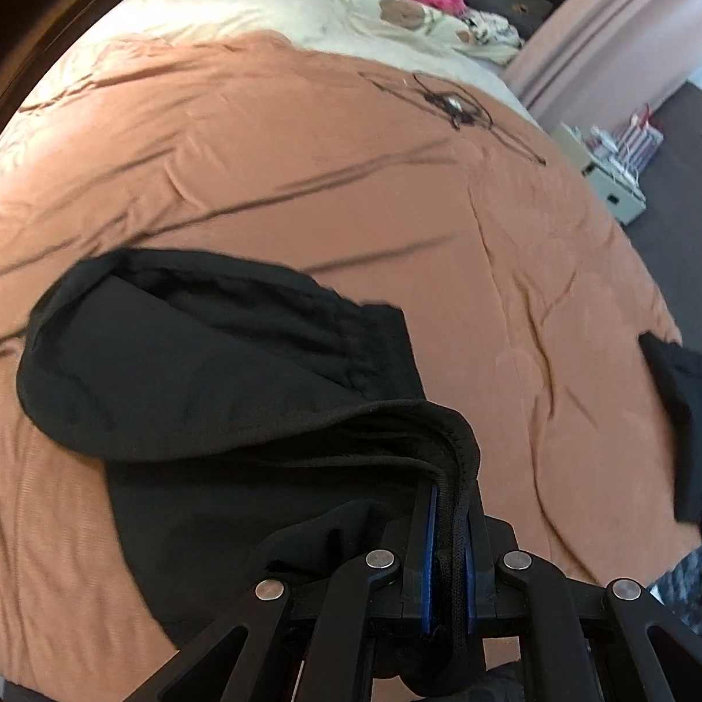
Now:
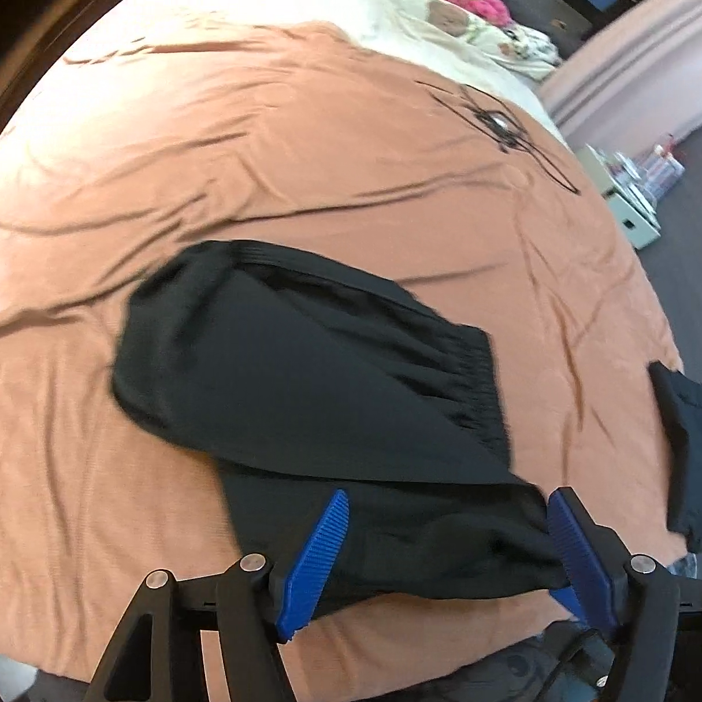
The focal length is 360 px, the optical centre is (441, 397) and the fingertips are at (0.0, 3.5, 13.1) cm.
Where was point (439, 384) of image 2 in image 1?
[337, 372]
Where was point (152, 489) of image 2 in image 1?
[67, 507]
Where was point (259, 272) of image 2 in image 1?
[154, 278]
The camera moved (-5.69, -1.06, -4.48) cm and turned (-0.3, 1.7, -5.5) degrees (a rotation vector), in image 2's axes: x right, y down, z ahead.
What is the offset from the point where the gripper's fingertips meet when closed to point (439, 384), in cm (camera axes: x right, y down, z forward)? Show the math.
Match in image 1: (337, 372)
Lens distortion: small
With the camera's turn undone = (337, 372) rotated by (0.3, -1.7, 5.5) degrees = (328, 359)
Parallax in x = 328 - 439 = -111 px
Pixels from centre = 328 - 441 = -113 px
Depth = (focal length * move right - pixels from centre * move ahead) / parallax = (360 * (-5.69) - (-113) * (-4.48)) / (-111) = (-2048.4 - 506.24) / (-111) = -2554.64 / (-111) = 23.0 cm
Right of the camera = (x - centre x) * depth / focal length = (439 - 441) * 23.0 / 360 = -0.1 cm
Down from the camera = (y - centre y) * depth / focal length = (384 - 397) * 23.0 / 360 = -0.8 cm
Offset = (right, down, depth) - fingertips = (-0.1, -0.8, 23.0) - (0.0, 3.5, 13.1) = (-0.1, -4.3, 9.9) cm
Between the fingers? no
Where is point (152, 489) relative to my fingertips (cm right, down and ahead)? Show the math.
Match in image 1: (67, 507)
Lens distortion: too large to triangulate
Estimated depth ≈ 14.5 cm
Right of the camera ≈ -15.9 cm
Down from the camera ≈ 5.0 cm
Offset = (right, down, depth) - fingertips = (-15.9, 5.0, 14.5) - (0.0, 3.5, 13.1) = (-15.9, 1.5, 1.4) cm
Between the fingers? no
